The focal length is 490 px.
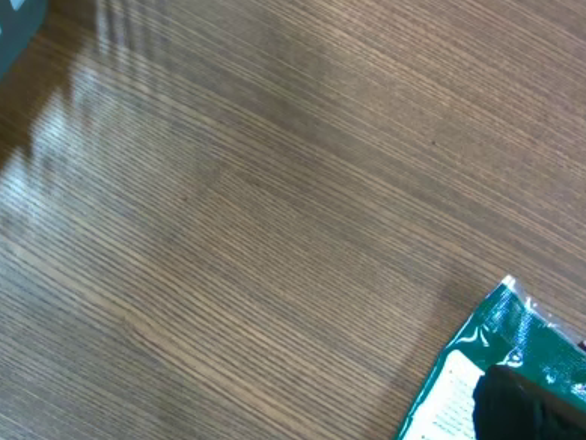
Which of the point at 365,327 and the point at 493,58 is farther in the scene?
the point at 493,58

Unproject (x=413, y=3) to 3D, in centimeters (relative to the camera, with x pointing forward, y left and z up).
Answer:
(29.6, -6.8, 12.5)

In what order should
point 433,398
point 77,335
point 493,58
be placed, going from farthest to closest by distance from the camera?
point 493,58 → point 433,398 → point 77,335

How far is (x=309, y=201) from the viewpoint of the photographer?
26.1 centimetres

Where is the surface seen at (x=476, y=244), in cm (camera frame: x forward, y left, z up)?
(27.9, -9.7, -1.4)

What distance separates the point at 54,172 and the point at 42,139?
0.061 ft

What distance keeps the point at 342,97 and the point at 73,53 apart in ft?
0.480

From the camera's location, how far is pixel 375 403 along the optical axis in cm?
25.2

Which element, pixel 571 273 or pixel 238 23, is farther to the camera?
pixel 571 273

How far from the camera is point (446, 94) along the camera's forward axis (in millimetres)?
291

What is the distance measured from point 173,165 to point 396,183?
0.120 metres

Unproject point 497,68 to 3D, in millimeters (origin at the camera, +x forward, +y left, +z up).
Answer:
(301, -116, 87)

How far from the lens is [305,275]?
0.254m

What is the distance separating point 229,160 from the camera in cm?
25.4

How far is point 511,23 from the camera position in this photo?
309 millimetres

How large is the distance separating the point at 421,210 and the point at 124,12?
19.2cm

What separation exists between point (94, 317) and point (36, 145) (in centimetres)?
9.1

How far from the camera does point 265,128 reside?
26.1cm

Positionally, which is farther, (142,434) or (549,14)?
(549,14)

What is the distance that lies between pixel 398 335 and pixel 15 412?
19.1 centimetres

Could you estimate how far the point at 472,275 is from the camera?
0.276 meters

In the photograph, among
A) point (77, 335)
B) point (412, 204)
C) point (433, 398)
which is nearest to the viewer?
point (77, 335)

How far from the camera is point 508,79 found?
11.88 inches
